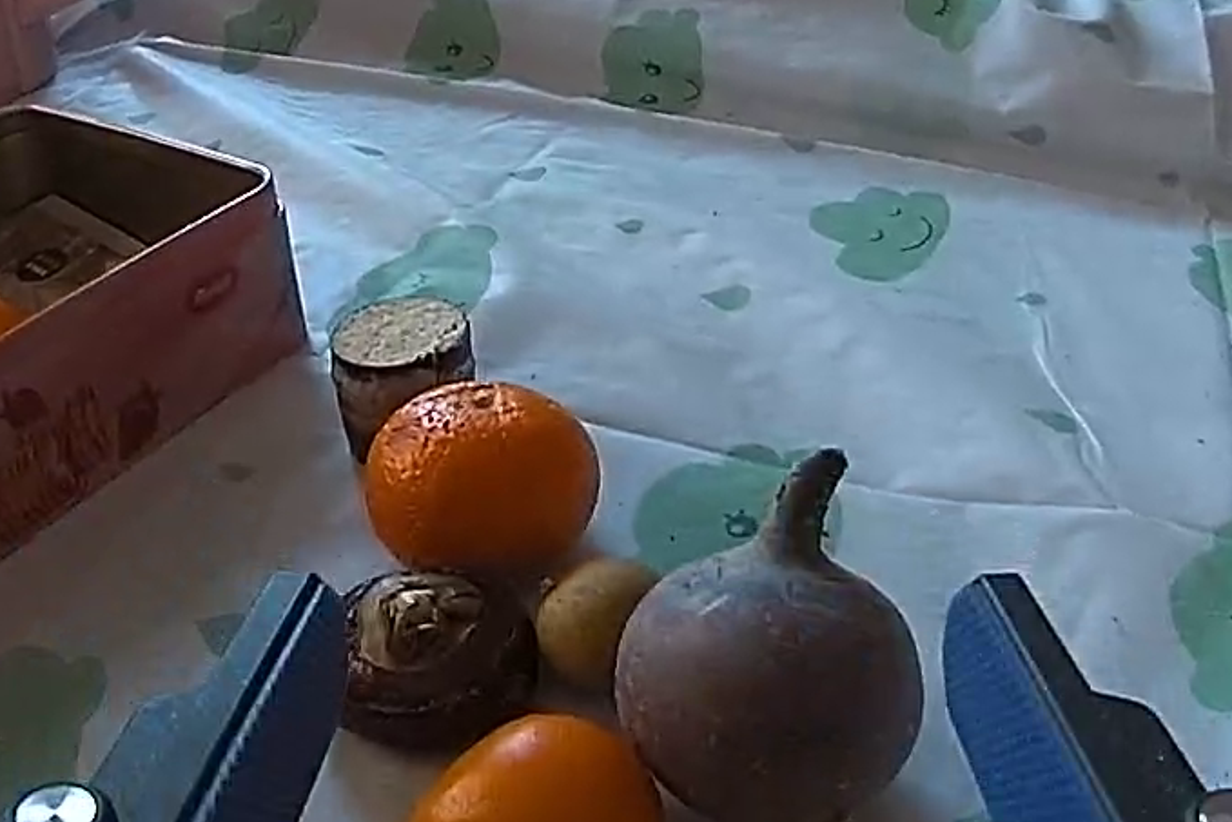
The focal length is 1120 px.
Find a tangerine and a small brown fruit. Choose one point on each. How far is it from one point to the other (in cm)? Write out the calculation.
Tangerine: at (483, 476), depth ~ 20.8 cm
Small brown fruit: at (596, 608), depth ~ 18.9 cm
Difference in the image plane ~ 3.0 cm
Depth difference = 20.8 - 18.9 = 1.9 cm
Total distance = sqrt(difference in the image plane**2 + depth difference**2) = sqrt(3.0**2 + 1.9**2) = 3.6 cm
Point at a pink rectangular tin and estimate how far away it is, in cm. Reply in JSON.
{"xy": [46, 501], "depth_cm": 23.2}
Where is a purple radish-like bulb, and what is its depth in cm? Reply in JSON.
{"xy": [773, 674], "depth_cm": 15.2}
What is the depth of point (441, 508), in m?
0.206
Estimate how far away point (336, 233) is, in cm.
35.2
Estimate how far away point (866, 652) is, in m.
0.154
